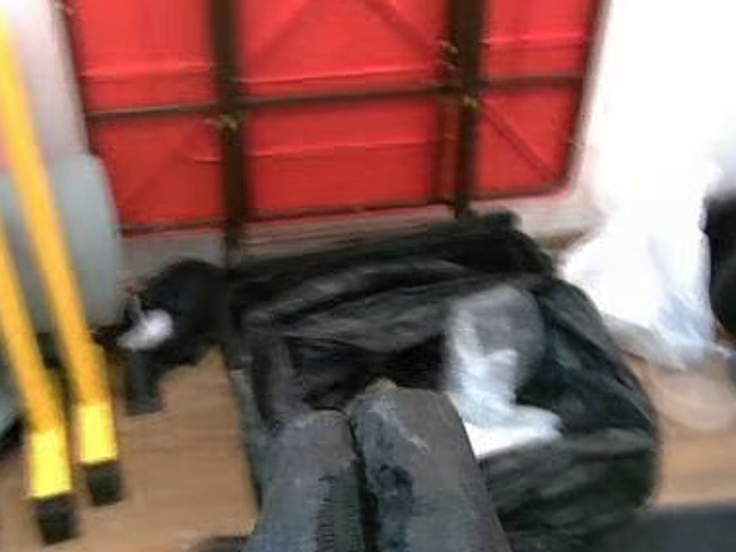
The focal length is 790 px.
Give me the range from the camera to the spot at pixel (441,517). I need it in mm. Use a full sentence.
Relative to the camera, the spot at pixel (441,517) sits at a depth of 71 mm.
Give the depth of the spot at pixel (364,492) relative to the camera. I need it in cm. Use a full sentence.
The distance from the camera to the spot at pixel (364,492) is 7.8 cm.
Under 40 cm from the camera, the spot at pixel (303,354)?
no
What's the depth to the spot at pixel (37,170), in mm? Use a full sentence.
From the viewpoint of this photo, the spot at pixel (37,170) is 946 mm away.
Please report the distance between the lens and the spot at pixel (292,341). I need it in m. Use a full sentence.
The distance from the camera to the spot at pixel (292,341) is 0.945 m.
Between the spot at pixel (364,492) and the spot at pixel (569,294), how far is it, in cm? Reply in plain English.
Straight-line distance, the spot at pixel (569,294) to the spot at pixel (364,492): 97.8 cm.
